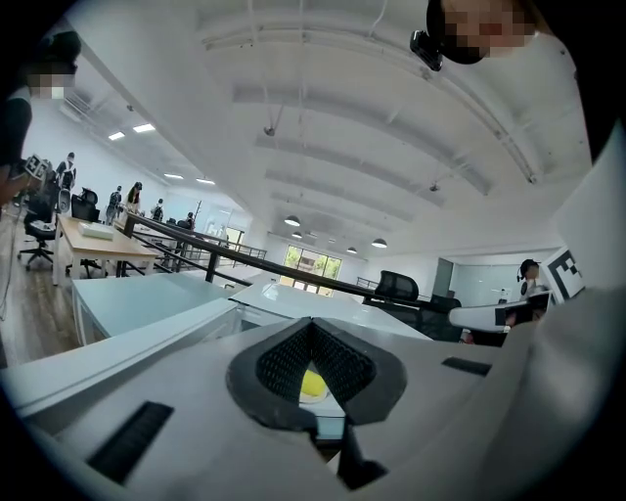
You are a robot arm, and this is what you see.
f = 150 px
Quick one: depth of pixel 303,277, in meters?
1.135 m
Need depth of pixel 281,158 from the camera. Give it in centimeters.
362.4 cm
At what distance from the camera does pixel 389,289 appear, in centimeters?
90.2 cm
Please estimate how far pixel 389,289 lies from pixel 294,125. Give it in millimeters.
3354 mm
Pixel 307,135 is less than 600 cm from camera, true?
yes
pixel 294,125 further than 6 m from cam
no
